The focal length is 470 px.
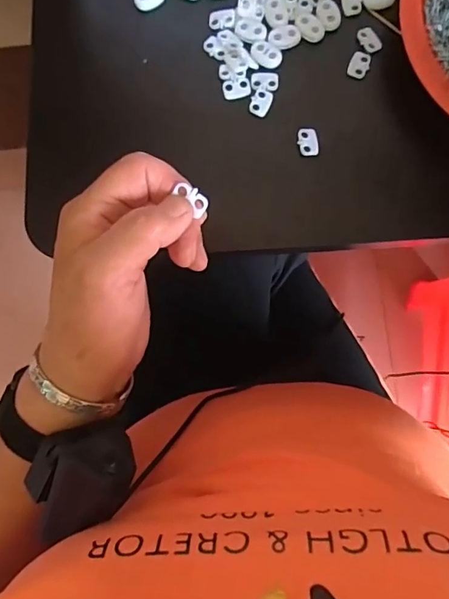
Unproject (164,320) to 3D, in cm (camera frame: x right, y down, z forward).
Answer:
(-5.6, 1.9, 44.1)

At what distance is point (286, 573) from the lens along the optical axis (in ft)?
0.613

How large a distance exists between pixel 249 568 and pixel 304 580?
0.86 inches

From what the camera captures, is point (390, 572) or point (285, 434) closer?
point (390, 572)

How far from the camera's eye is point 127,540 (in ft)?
0.674

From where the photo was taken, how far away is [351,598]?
0.579ft

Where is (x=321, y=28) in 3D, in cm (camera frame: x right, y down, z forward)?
(6.6, -18.5, 31.6)

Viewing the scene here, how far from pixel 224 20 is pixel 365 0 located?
0.325 feet

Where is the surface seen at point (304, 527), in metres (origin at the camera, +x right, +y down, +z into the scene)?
(0.035, 0.099, 0.205)

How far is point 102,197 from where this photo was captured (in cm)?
22.0

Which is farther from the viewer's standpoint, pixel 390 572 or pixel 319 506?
pixel 319 506

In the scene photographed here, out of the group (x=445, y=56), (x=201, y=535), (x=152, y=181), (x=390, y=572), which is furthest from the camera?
(x=445, y=56)

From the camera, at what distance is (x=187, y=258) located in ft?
0.817

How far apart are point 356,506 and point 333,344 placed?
0.282 meters

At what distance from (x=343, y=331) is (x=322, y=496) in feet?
0.968

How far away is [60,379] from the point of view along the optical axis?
229 mm

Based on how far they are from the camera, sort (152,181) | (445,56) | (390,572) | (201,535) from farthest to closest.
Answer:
(445,56) > (152,181) > (201,535) > (390,572)

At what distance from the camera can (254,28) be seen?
319 millimetres

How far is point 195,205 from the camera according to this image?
23.2 cm

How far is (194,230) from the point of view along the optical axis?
24.8cm

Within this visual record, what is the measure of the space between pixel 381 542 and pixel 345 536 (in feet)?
0.046

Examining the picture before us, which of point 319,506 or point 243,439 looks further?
point 243,439
